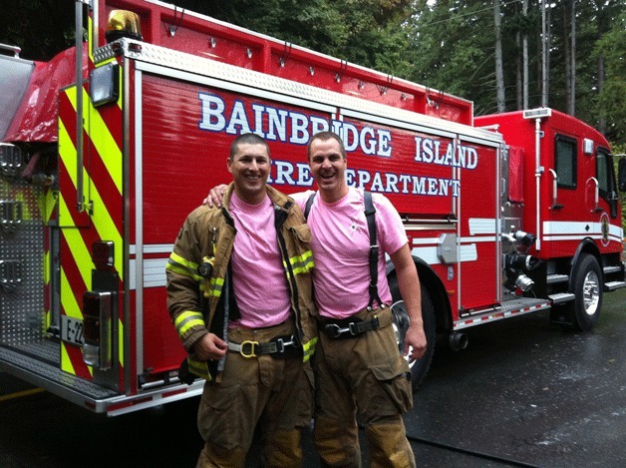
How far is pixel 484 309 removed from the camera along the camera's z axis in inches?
237

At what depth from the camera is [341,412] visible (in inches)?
113

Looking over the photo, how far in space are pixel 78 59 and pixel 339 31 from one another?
9.18 meters

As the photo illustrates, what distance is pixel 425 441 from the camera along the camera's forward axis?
13.7 feet

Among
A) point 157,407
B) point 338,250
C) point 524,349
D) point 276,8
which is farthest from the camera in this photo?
point 276,8

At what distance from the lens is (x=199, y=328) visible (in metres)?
2.50

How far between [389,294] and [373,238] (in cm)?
38

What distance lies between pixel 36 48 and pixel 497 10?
877 inches

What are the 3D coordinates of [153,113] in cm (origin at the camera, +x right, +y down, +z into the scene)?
(-84, -64, 327)

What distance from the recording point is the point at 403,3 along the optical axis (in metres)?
15.6

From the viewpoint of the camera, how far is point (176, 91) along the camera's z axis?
3.38 metres

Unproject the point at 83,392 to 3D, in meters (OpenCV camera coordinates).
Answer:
(-1.18, 0.82, 3.20)

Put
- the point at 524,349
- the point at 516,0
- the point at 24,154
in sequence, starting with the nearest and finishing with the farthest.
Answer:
the point at 24,154 → the point at 524,349 → the point at 516,0

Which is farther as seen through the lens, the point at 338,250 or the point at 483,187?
the point at 483,187

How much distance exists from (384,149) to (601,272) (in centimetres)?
474

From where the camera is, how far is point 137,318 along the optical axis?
127 inches

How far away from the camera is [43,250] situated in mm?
4328

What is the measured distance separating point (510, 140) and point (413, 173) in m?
2.64

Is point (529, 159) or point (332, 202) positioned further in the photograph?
point (529, 159)

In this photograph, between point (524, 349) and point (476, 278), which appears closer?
point (476, 278)

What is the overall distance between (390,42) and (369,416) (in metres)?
13.5

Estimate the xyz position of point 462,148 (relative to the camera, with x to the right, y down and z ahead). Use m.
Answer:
(1.36, -0.78, 5.68)

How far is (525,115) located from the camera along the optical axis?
7.13 meters
